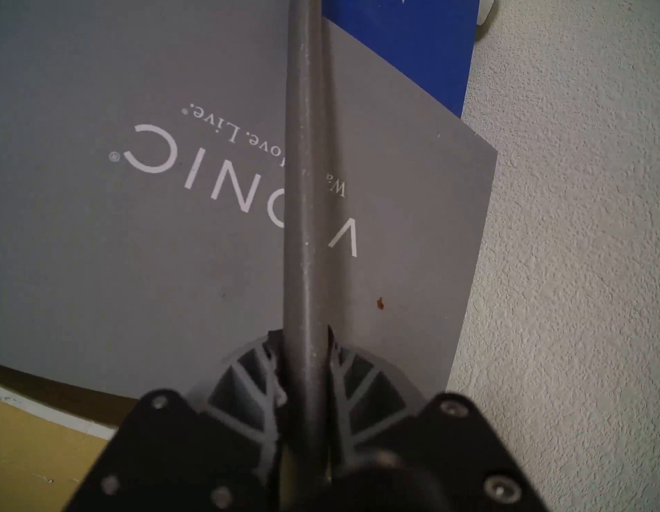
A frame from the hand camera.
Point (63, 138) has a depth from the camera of 95mm.
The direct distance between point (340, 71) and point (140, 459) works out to 161mm.
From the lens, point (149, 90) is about 108mm away.
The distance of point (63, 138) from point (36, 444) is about 108mm.
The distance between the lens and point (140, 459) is 57mm.
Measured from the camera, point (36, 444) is 94mm away.
